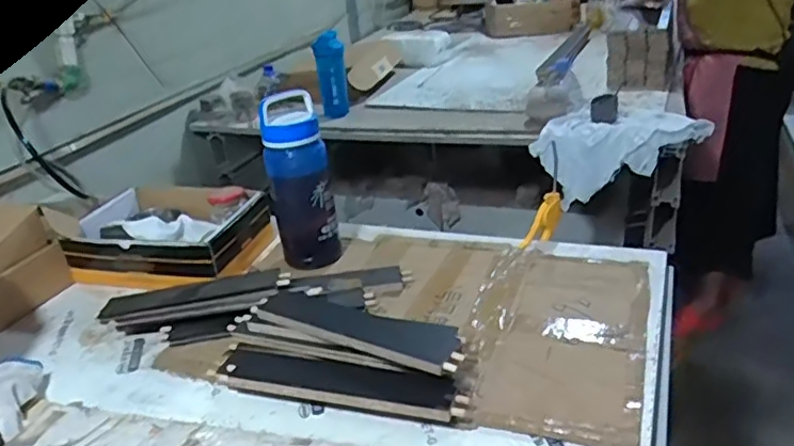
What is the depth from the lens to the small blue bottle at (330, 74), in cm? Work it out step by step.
Edge pixels: (325, 31), (341, 117)
Actual span across the view ≈ 25.2 cm
Apparent span = sqrt((341 - 325)^2 + (117 - 31)^2) = 87 px
Focal length ≈ 640 px
Depth = focal length * actual span / apparent span = 640 * 25.2 / 87 = 185.4 cm
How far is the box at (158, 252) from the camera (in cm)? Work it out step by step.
Edge pixels: (46, 217), (270, 220)
Actual span across the view ≈ 41.5 cm
Apparent span = sqrt((270 - 46)^2 + (220 - 217)^2) = 224 px
Depth = focal length * actual span / apparent span = 640 * 41.5 / 224 = 118.6 cm
